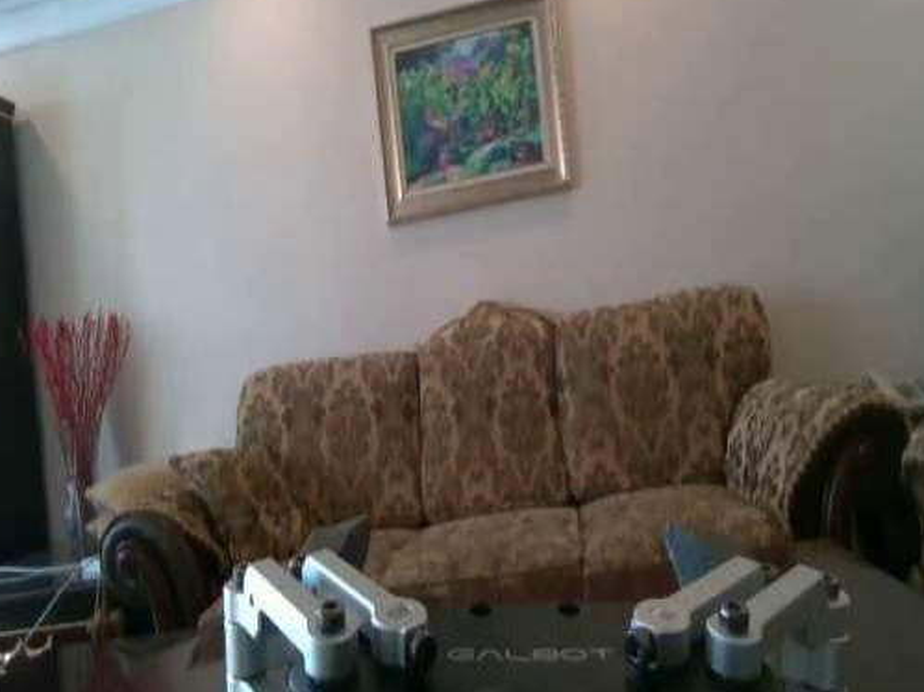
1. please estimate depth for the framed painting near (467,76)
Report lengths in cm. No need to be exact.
~260 cm
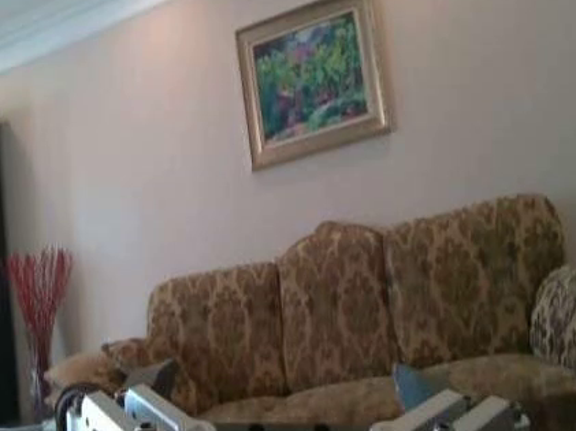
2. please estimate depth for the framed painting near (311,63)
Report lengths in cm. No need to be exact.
~259 cm
